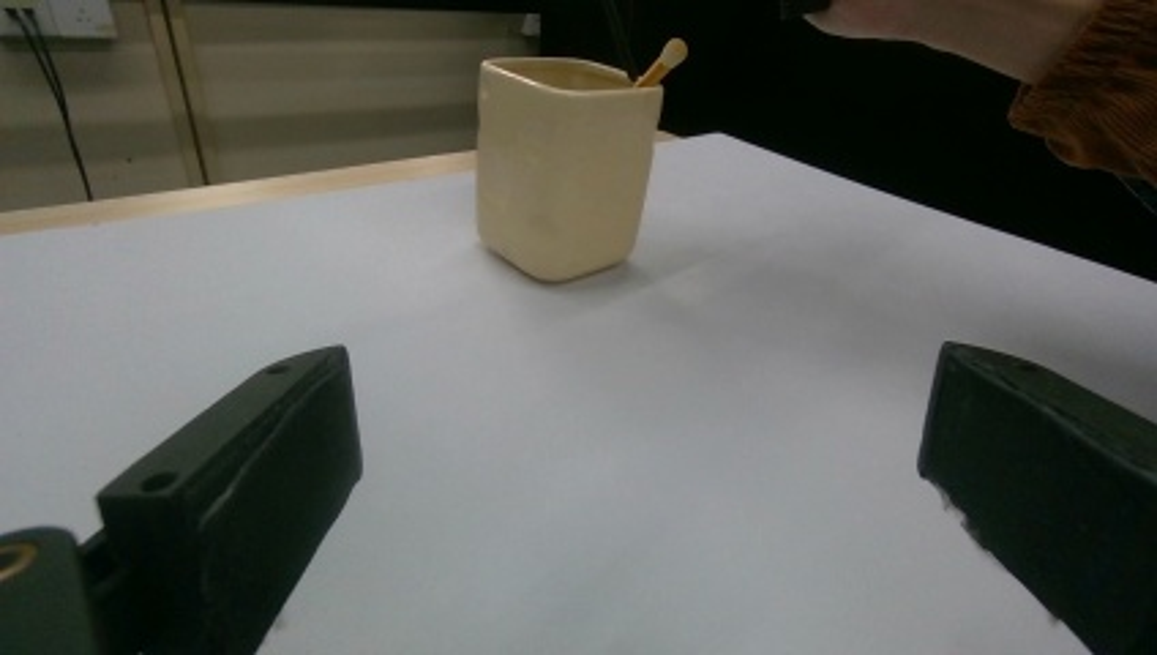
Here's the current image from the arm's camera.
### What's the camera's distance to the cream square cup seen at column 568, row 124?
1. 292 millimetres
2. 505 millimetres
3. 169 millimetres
1. 292 millimetres

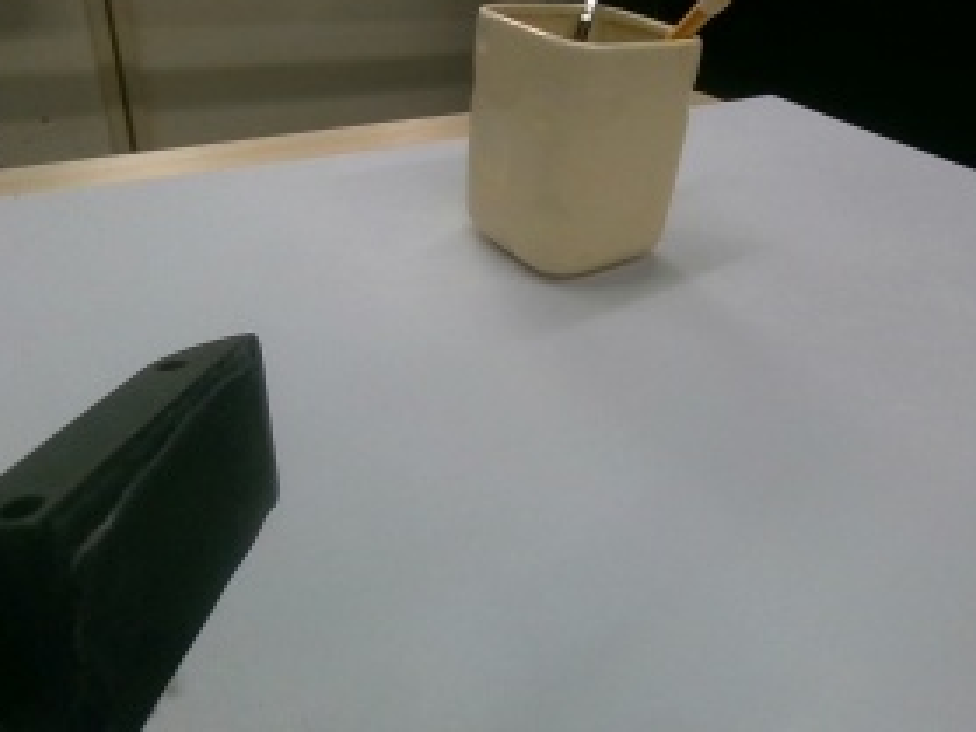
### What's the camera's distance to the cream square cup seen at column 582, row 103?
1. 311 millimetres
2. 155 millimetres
1. 311 millimetres

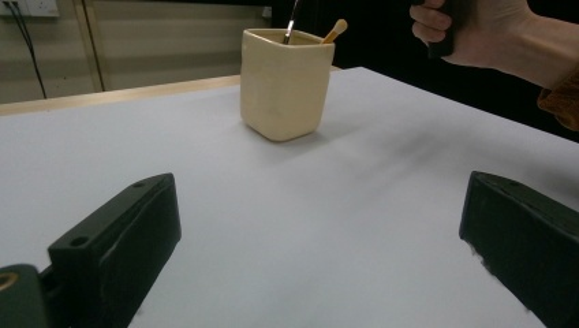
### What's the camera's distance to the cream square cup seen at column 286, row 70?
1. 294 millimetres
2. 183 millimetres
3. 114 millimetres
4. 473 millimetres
1. 294 millimetres

